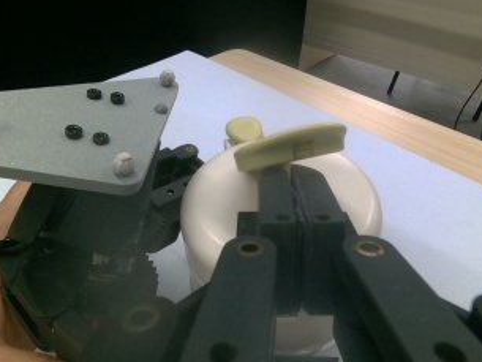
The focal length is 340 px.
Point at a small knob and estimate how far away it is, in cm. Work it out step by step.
Position in the image: (244, 128)
Edges: (226, 134), (260, 124)
Apparent size = √((260 - 226)² + (134 - 124)²) = 35 px
Actual size ≈ 1.8 cm
Depth = focal length · actual size / apparent size = 340 · 1.8 / 35 = 17.5 cm
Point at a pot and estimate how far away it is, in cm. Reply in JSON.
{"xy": [357, 201], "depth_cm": 12.1}
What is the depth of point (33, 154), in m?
0.081
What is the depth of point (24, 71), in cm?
67.9
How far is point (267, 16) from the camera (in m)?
1.168
